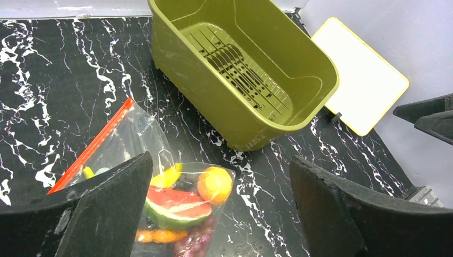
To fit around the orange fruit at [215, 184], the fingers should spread 58 millimeters.
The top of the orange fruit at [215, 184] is 90 millimeters above the tabletop.
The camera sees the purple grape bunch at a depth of 347 millimeters.
